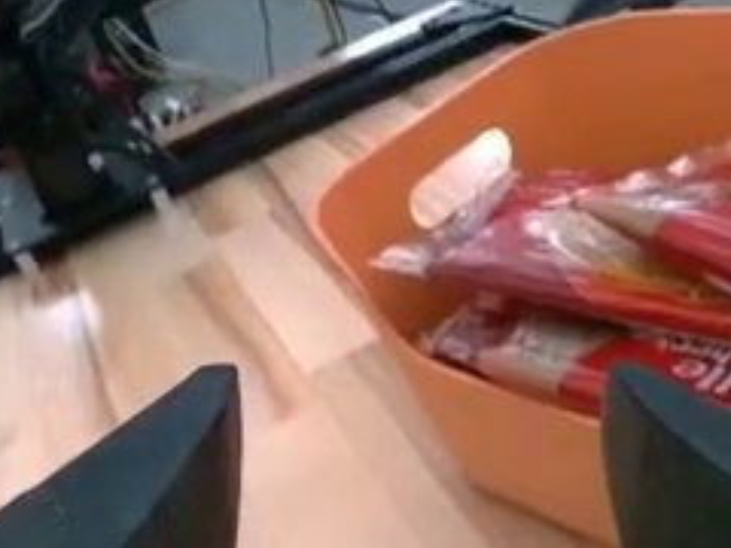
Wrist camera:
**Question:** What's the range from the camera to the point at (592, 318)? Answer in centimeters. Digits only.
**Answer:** 31.0

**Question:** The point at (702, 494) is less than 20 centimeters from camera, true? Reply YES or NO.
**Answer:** YES.

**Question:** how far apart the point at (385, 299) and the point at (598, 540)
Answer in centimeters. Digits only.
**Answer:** 11.3

